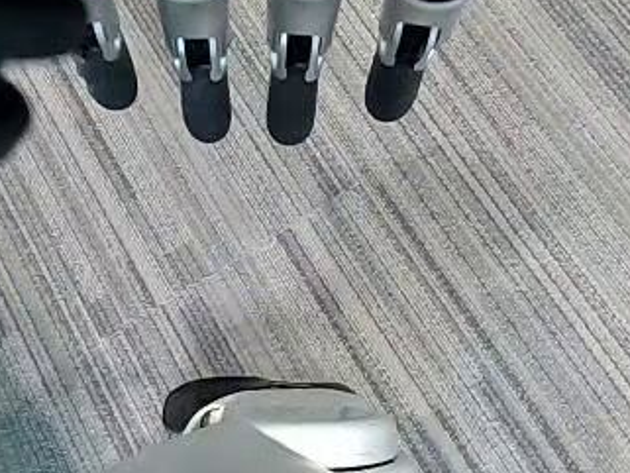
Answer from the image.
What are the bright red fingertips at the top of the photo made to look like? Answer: The fingertips at the top aren't bright red; they are black, on grey robotic fingers.
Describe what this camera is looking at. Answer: The camera looks down at a carpet-like surface covered in diagonal stripes of grey and muted tones. Robotic fingers reach in from the top, and a rounded pale piece with a dark edge sticks up from the bottom. Nothing is lying on the open stretch between them.
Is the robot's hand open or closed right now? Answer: The hand looks open, with its fingers extended and well away from the part at the bottom.
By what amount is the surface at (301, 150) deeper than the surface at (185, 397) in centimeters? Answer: around 7.4 centimetres
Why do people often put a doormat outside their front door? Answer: It lets people wipe dirt and water off their shoes before they come inside.
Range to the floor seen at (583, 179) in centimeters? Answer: around 52.9 centimetres
